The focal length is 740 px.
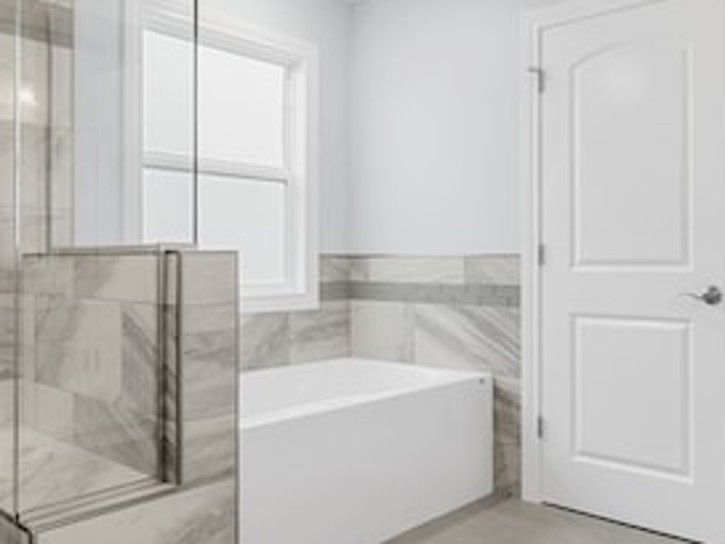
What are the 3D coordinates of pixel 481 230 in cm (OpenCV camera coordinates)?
(54, -19, 330)

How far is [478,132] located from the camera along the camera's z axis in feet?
10.8

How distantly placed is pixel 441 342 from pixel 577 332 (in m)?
0.69

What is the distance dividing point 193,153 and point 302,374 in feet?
4.91

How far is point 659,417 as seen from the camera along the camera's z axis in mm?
2734

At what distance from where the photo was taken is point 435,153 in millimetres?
3454

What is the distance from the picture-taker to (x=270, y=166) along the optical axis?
360cm

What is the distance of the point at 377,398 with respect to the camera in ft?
8.99

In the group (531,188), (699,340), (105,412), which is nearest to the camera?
(105,412)

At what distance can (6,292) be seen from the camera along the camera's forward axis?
8.38 ft

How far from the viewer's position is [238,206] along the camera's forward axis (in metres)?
3.49

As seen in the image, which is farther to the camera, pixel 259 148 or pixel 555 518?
pixel 259 148

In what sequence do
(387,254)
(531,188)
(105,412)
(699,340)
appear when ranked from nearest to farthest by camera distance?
1. (105,412)
2. (699,340)
3. (531,188)
4. (387,254)

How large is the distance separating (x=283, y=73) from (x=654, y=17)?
1769 mm

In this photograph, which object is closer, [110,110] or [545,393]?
[110,110]

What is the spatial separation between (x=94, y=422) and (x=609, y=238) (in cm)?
196

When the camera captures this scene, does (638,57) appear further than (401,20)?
No

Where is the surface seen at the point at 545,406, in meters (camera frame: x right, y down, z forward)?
(0.77, 0.56, 3.08)

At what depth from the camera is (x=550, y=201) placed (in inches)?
120

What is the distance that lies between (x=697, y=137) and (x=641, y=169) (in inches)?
9.3

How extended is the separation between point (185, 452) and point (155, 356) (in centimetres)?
28

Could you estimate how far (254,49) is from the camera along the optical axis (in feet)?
11.3

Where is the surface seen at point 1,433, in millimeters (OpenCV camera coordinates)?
(-1121, 498, 2382)
